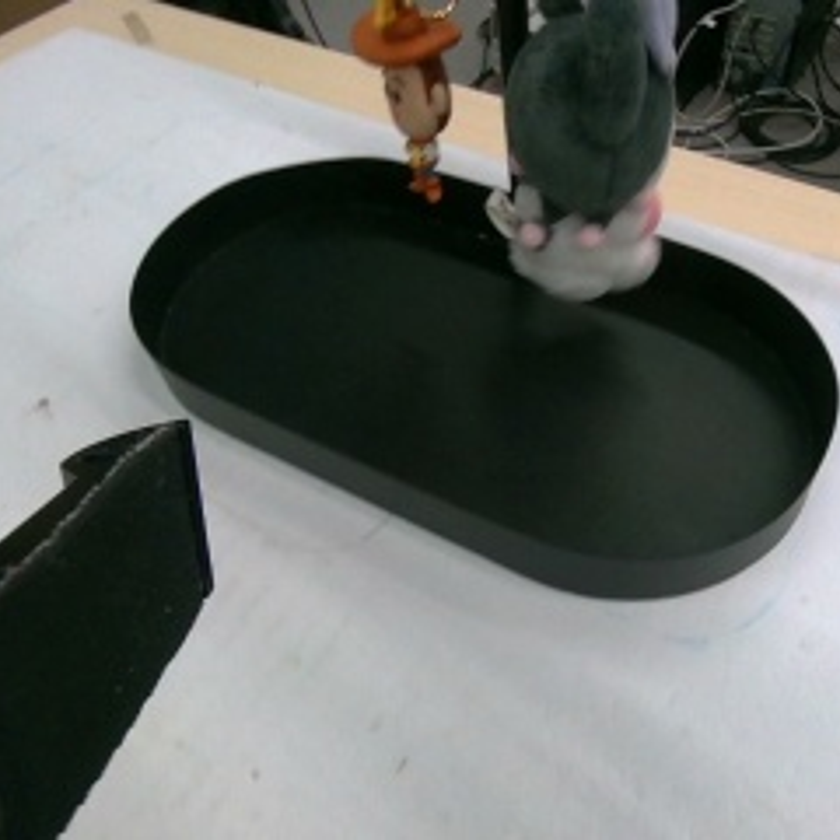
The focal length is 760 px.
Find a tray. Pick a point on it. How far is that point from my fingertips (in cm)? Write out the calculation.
Where the fingertips would meet: at (542, 463), depth ≈ 11.2 cm
Tray: at (320, 449), depth ≈ 27.2 cm
Forward = object depth − fingertip depth = 27.2 − 11.2 = 16.0 cm
Right of the fingertips ≈ -6.6 cm
Down from the fingertips ≈ 0.4 cm
Total distance = √(forward² + right² + down²) = √(16.0² + (-6.6)² + 0.4²) = 17.3 cm
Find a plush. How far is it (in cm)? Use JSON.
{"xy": [586, 134], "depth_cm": 24.5}
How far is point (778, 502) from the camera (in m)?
0.272
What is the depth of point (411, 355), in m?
0.330
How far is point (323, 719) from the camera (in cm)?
23.8
